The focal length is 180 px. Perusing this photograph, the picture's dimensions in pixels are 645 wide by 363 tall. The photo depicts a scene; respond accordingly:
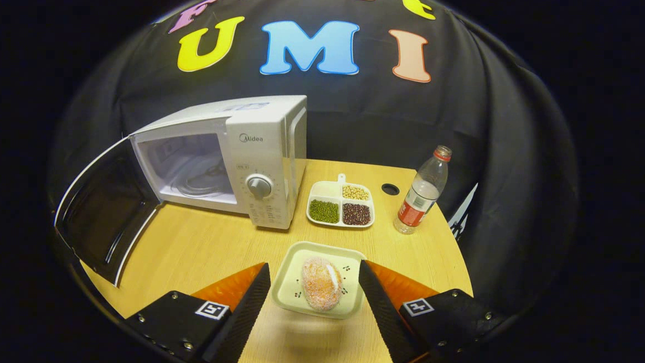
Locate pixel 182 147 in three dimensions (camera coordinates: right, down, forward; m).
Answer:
(-0.472, -0.141, 0.450)

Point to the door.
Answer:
[104, 209]

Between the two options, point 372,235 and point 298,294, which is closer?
point 298,294

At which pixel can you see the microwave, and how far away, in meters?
(264, 146), 0.221 meters

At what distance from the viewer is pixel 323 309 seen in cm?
20.2

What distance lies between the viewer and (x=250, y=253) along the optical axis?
0.29 m

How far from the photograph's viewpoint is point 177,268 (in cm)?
21.7

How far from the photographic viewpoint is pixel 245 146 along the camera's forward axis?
8.70 inches

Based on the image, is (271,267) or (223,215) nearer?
(271,267)

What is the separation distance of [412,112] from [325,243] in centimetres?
59.0

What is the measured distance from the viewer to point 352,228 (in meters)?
0.37

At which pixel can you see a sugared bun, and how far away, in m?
(320, 283), 0.237 m

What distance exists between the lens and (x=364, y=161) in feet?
2.19

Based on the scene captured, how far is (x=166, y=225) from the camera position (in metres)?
0.30

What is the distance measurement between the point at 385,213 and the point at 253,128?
36.0 centimetres

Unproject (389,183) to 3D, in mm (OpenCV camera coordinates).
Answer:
(207, 7, 518)

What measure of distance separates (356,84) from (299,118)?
0.34 m

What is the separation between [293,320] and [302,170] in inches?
15.19

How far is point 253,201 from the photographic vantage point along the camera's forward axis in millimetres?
283

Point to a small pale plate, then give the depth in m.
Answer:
(295,262), 0.287 m

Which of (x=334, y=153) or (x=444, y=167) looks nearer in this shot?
(x=444, y=167)

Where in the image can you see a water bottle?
(422, 190)
